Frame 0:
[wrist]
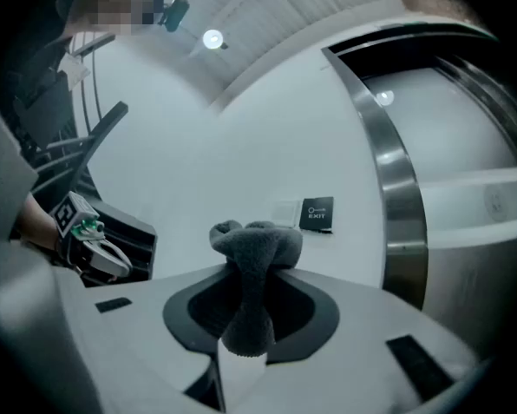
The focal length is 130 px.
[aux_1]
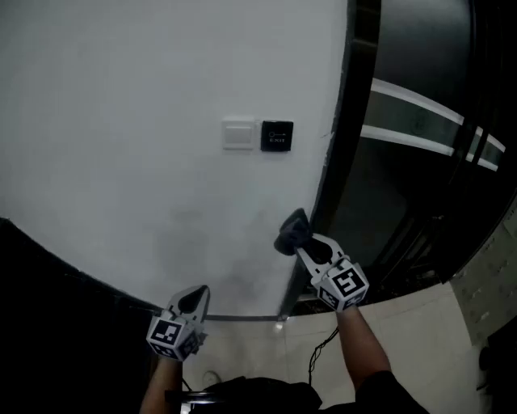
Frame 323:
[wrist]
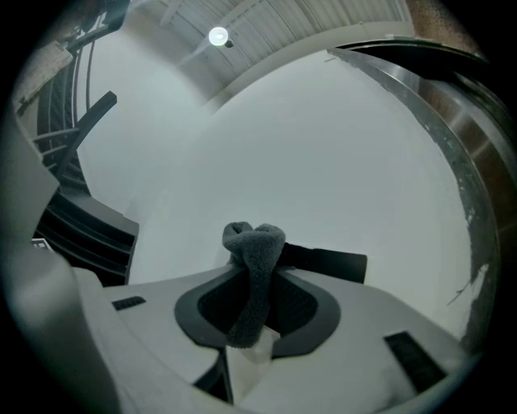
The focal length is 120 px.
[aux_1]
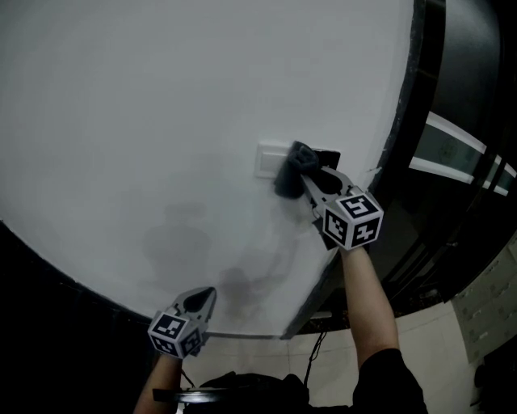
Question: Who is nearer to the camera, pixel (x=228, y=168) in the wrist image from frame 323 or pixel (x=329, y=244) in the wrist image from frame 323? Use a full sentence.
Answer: Between pixel (x=228, y=168) in the wrist image from frame 323 and pixel (x=329, y=244) in the wrist image from frame 323, the one more in the foreground is pixel (x=329, y=244) in the wrist image from frame 323.

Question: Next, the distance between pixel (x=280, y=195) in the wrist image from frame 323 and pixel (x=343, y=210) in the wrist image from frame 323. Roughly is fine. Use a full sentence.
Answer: Going straight from pixel (x=280, y=195) in the wrist image from frame 323 to pixel (x=343, y=210) in the wrist image from frame 323 covers 8 cm.

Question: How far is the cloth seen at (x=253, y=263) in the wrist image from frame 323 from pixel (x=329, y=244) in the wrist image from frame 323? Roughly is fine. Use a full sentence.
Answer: The estimated distance from pixel (x=329, y=244) in the wrist image from frame 323 to the cloth seen at (x=253, y=263) in the wrist image from frame 323 is 7 cm.

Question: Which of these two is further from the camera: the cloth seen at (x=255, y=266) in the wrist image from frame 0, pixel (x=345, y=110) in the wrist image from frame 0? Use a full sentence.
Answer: Between the cloth seen at (x=255, y=266) in the wrist image from frame 0 and pixel (x=345, y=110) in the wrist image from frame 0, the object deeper in the scene is pixel (x=345, y=110) in the wrist image from frame 0.

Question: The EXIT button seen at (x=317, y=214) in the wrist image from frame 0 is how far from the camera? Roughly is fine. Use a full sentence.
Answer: Measured from the camera, the EXIT button seen at (x=317, y=214) in the wrist image from frame 0 is 31 cm away.

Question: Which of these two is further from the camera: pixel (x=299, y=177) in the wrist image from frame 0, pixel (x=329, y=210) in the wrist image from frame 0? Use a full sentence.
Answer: Of pixel (x=299, y=177) in the wrist image from frame 0 and pixel (x=329, y=210) in the wrist image from frame 0, the more remote from the camera is pixel (x=299, y=177) in the wrist image from frame 0.

